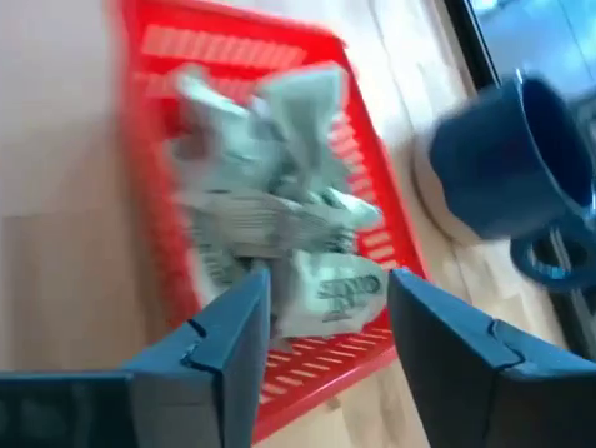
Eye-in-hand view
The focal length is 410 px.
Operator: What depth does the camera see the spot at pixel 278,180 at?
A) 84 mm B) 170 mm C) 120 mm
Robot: B)
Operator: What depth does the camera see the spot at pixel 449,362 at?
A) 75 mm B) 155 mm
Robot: A)
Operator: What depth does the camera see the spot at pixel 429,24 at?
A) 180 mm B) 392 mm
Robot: B)
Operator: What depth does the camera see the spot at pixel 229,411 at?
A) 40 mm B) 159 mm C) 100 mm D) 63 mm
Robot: D)
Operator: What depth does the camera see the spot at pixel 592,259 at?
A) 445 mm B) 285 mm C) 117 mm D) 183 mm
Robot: B)
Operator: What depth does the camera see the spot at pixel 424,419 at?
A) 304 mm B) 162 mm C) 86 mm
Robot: C)
